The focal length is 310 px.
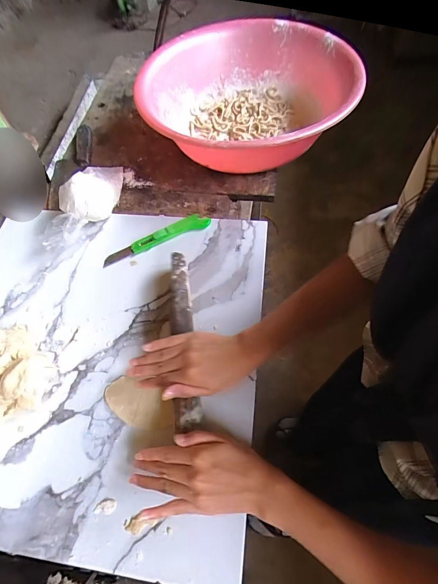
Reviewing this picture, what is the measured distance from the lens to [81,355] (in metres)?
0.447

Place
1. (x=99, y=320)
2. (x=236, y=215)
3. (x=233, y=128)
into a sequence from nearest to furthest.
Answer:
(x=99, y=320) < (x=236, y=215) < (x=233, y=128)

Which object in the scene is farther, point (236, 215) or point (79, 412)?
point (236, 215)

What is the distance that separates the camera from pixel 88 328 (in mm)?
469

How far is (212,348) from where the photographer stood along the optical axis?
1.240ft

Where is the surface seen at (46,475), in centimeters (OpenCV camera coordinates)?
(-21.3, 22.8, 38.0)

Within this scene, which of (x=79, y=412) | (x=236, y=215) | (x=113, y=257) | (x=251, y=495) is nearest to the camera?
(x=251, y=495)

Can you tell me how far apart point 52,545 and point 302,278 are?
133.6 cm

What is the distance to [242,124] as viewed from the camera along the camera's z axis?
65.9 centimetres

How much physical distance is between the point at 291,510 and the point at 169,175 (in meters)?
0.579

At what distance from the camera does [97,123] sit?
2.338ft

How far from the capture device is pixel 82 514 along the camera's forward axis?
1.179 feet

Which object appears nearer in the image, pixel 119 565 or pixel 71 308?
pixel 119 565

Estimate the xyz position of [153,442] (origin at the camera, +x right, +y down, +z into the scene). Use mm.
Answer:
(-82, 188, 383)

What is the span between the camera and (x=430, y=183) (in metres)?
0.235

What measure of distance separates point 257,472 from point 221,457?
39 millimetres

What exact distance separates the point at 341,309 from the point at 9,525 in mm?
475

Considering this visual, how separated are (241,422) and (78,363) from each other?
0.807 feet

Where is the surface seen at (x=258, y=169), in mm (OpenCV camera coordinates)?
(73, -228, 570)

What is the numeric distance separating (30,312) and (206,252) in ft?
0.962

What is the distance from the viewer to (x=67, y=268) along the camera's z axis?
1.704ft

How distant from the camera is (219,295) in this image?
0.478 meters
